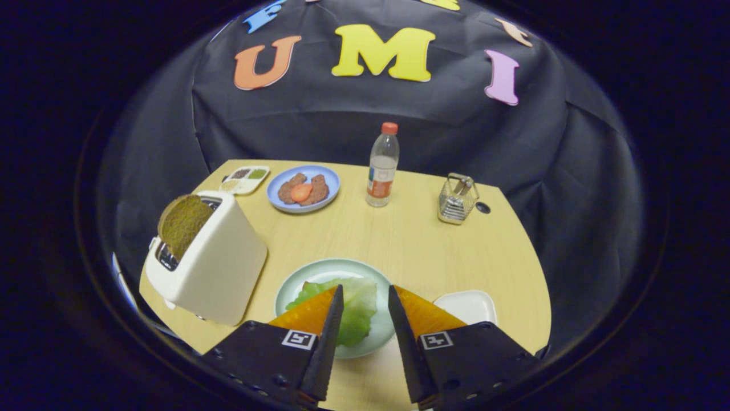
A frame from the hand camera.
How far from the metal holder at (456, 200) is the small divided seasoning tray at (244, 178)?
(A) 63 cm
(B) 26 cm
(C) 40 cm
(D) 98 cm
A
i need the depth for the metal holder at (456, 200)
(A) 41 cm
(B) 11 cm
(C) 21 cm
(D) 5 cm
A
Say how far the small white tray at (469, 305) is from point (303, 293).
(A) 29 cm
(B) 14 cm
A
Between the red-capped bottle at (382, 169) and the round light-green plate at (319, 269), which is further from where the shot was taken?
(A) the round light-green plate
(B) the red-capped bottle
B
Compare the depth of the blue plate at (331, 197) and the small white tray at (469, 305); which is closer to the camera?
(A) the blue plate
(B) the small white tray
B
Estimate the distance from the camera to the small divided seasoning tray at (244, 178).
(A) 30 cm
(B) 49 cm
B
